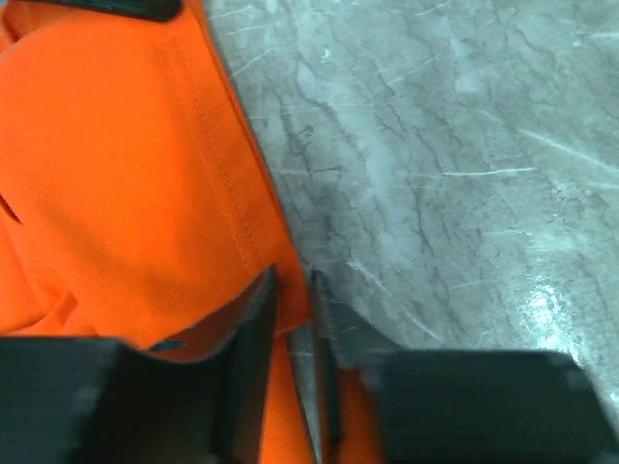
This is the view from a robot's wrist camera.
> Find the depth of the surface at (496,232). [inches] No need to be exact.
5 inches.
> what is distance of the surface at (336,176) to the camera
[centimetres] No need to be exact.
16 centimetres.
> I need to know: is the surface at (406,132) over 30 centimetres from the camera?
Nope.
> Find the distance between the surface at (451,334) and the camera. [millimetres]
142 millimetres.
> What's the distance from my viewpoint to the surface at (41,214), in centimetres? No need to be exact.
15 centimetres.
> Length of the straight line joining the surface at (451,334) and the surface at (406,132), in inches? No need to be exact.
3 inches.
